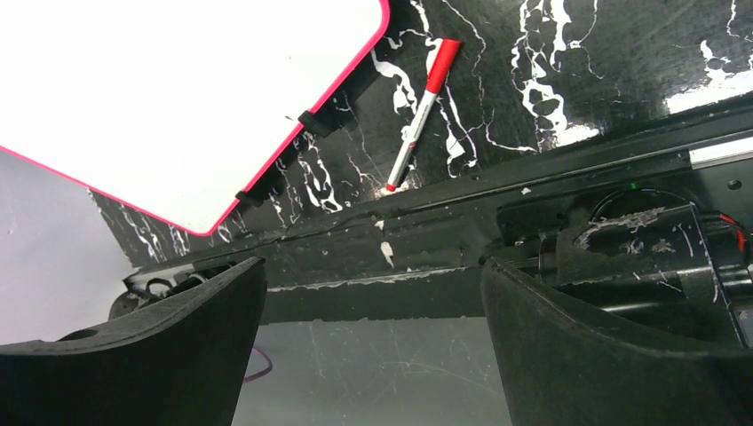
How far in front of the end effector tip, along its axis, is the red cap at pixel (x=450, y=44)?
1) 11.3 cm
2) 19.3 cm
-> 2
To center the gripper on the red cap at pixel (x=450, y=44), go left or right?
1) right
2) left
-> 1
